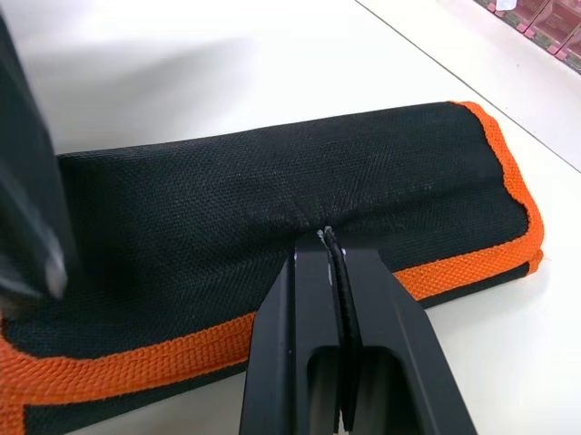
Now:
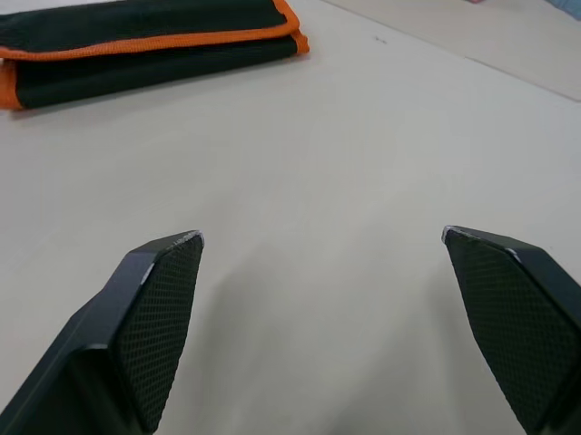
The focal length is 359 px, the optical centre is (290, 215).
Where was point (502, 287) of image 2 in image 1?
on the gripper
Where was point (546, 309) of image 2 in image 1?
on the gripper
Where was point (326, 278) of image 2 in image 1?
out of view
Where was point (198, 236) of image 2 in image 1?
out of view
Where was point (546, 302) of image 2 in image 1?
on the gripper
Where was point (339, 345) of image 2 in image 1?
out of view
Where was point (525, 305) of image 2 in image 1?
on the gripper
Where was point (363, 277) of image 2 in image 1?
out of view
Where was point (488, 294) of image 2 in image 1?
on the gripper
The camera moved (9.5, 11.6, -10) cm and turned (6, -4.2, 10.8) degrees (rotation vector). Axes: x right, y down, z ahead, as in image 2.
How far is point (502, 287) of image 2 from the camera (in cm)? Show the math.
In image 1: it moves with the camera, so can't triangulate
Depth ≈ 7.3 cm
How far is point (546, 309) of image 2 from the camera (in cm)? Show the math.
In image 1: it moves with the camera, so can't triangulate
Depth ≈ 6.1 cm
